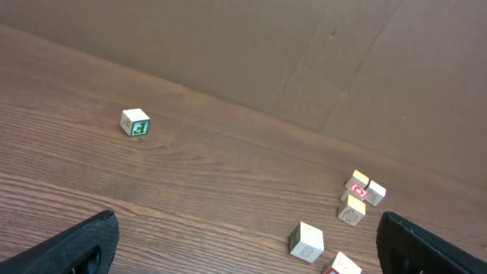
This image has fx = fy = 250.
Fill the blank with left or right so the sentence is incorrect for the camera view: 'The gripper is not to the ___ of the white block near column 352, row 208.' left
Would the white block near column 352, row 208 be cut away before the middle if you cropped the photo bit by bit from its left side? no
